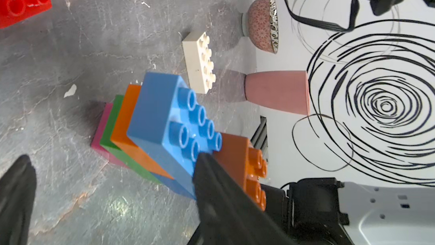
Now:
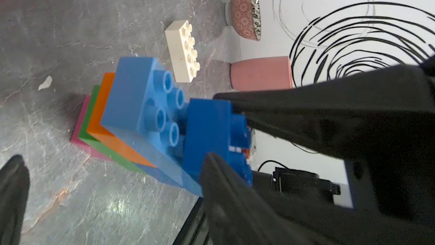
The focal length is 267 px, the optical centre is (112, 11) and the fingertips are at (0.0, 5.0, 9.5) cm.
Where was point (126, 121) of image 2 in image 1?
[152, 135]
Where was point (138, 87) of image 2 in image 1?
[163, 103]
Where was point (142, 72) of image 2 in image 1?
[168, 89]
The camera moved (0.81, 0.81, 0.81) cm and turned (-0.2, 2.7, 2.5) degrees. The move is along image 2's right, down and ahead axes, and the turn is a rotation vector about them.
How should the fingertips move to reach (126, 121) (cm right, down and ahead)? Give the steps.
In image 1: (152, 135)
Lens distortion: small
With the camera's turn undone = (152, 135) rotated by (0.2, -2.7, -2.5) degrees = (144, 132)
Disparity in x = 144 − 126 = 18 px
Pixels from centre = 144 − 112 = 32 px
Depth = (focal length × move right − pixels from centre × move ahead) / disparity = (267 × 0.81 − 32 × 0.81) / 18 = (216.27 − 25.92) / 18 = 190.35 / 18 = 10.6 cm
Right of the camera ≈ 0.6 cm
Down from the camera ≈ 4.1 cm
From the fingertips = (right, down, depth) − fingertips = (0.6, 4.1, 10.6) − (0.0, 5.0, 9.5) = (0.6, -0.9, 1.1) cm
Between the fingers? maybe
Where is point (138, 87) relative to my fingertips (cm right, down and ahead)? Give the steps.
In image 1: (163, 103)
Lens distortion: small
With the camera's turn undone = (163, 103) rotated by (0.2, -2.7, -2.5) degrees = (154, 99)
Disparity in x = 154 − 138 = 16 px
Pixels from centre = 154 − 112 = 42 px
Depth = (focal length × move right − pixels from centre × move ahead) / disparity = (267 × 0.81 − 42 × 0.81) / 16 = (216.27 − 34.02) / 16 = 182.25 / 16 = 11.4 cm
Right of the camera ≈ 1.1 cm
Down from the camera ≈ 3.0 cm
From the fingertips = (right, down, depth) − fingertips = (1.1, 3.0, 11.4) − (0.0, 5.0, 9.5) = (1.1, -2.0, 1.9) cm
Between the fingers? no
